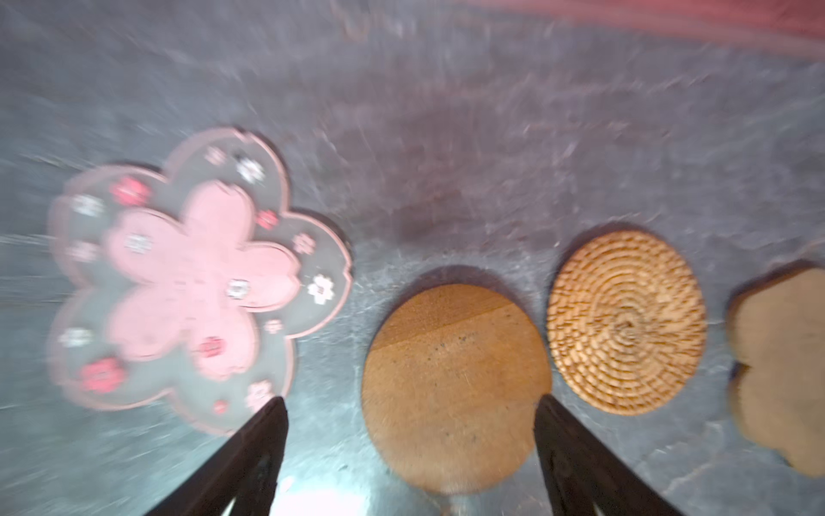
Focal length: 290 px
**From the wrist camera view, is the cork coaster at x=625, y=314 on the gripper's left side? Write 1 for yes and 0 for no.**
0

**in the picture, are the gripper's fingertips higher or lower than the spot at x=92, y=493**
higher

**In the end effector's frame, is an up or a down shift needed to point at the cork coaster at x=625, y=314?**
down

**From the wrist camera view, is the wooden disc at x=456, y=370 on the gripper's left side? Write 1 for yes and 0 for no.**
0

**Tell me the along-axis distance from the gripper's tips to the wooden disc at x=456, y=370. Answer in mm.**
53 millimeters

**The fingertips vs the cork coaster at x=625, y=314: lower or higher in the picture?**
lower

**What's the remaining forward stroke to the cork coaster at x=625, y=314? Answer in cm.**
8.3 centimeters

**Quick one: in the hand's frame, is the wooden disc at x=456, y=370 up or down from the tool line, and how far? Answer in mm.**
36 millimeters down

